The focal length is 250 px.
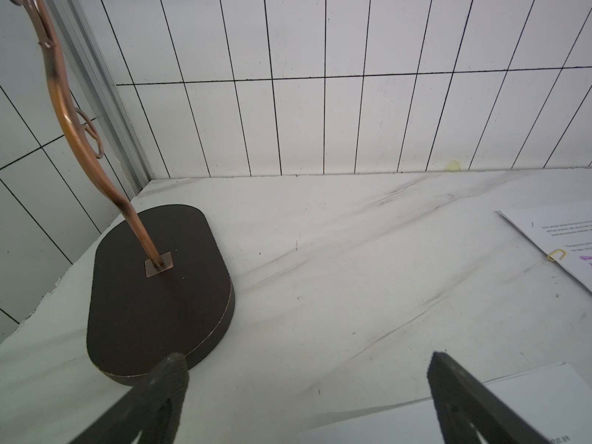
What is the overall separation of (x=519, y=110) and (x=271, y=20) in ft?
1.291

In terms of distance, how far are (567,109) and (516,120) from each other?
71 millimetres

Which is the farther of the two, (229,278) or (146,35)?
(146,35)

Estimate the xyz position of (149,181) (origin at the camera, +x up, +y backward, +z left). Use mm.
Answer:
(69, -464, 269)

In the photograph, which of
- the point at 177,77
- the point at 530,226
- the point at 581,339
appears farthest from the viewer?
the point at 177,77

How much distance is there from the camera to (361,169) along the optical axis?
17.66 inches

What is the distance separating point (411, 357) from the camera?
0.193 metres

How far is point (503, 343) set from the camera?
197 millimetres

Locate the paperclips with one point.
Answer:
[556, 255]

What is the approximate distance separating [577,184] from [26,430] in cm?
65.3

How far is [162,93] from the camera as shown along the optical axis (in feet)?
1.278

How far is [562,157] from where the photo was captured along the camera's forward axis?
418 mm

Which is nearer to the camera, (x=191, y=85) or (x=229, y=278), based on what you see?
(x=229, y=278)

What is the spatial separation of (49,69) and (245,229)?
20.7 centimetres

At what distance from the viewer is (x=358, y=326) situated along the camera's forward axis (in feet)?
0.703

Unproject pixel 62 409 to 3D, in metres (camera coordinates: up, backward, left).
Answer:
(-0.124, -0.180, 0.166)

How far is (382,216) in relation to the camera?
323 millimetres

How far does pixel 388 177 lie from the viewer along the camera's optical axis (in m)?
0.395
